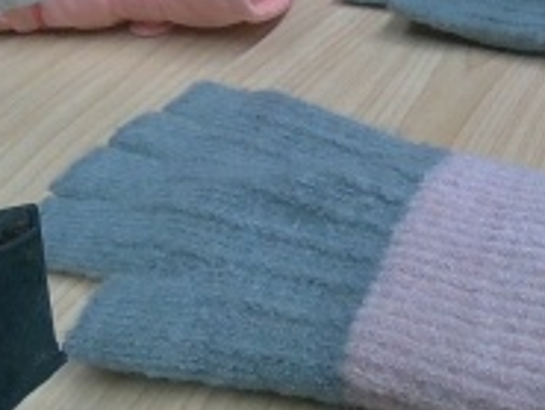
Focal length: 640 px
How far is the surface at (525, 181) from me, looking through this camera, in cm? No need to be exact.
approximately 16 cm

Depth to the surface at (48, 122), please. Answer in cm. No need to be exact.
approximately 24 cm

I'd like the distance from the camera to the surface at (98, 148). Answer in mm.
approximately 209 mm

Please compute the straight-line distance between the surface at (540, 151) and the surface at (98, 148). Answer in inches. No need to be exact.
approximately 6 in

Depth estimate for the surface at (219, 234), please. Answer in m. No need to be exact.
approximately 0.17 m

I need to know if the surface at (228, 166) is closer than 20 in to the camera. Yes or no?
yes

